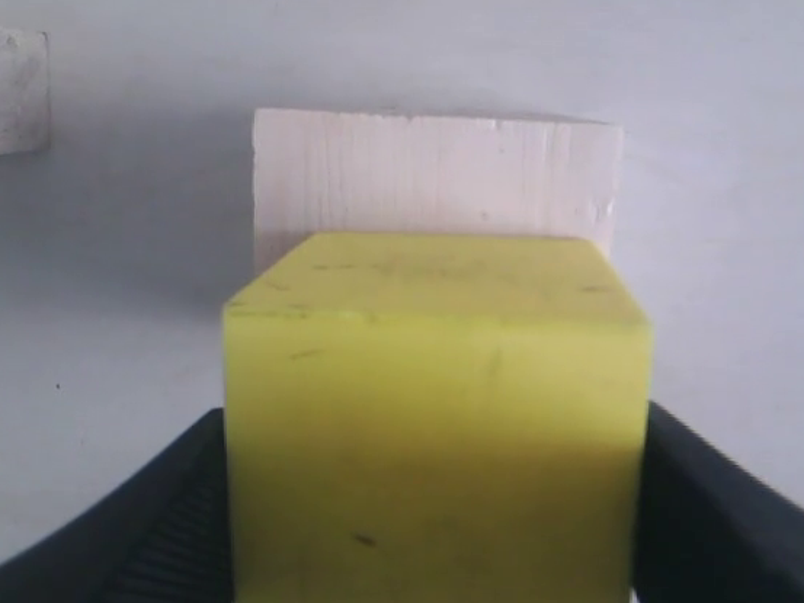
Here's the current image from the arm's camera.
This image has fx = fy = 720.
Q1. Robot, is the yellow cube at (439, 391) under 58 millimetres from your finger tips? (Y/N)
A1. Y

